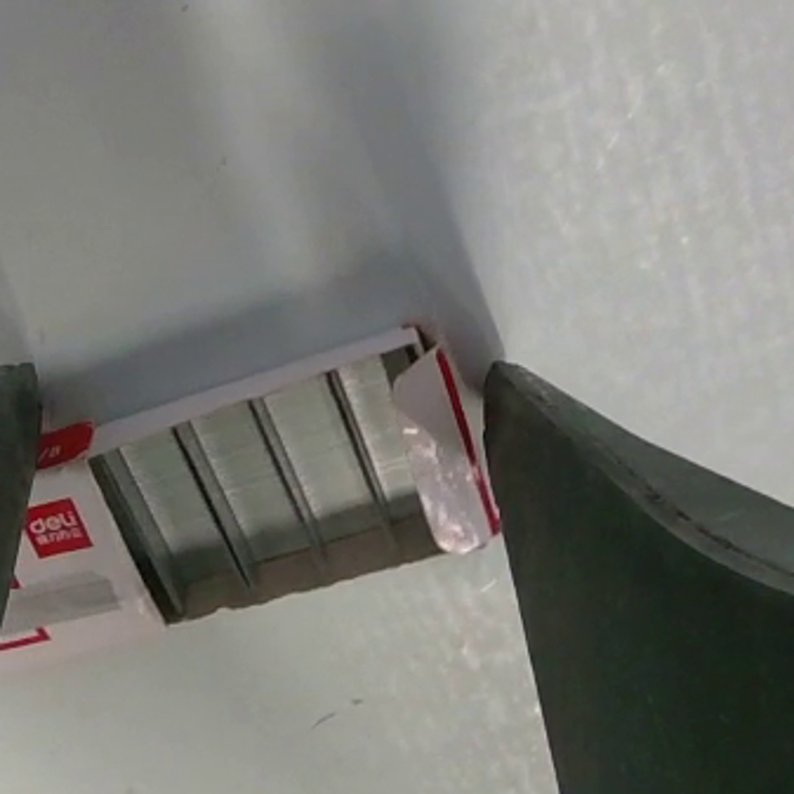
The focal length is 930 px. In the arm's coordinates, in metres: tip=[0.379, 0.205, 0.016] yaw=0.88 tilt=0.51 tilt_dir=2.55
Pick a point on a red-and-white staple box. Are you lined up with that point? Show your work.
Red-and-white staple box: at (255, 486)
Where the gripper would land: (258, 383)
Error right in the picture ≈ 0.000 m
Error up in the picture ≈ -0.020 m
Picture right, in the arm's axes = (cos(yaw), sin(yaw)) = (cos(0.88), sin(0.88)) = (0.637, 0.771)
Picture up, in the arm's axes = (-sin(yaw), cos(yaw)) = (-0.771, 0.637)
Move = error right * picture right + error up * picture up = 0.000 * (0.637, 0.771) + (-0.020) * (-0.771, 0.637) = (0.015, -0.013) m
New position = tip + move = (0.379, 0.205) + (0.015, -0.013) = (0.394, 0.192) m
Distance to move = sqrt(0.015^2 + (-0.013)^2) = 0.01985 m
Lined up (within 0.02 m)? 0.01985 < 0.02, so yes
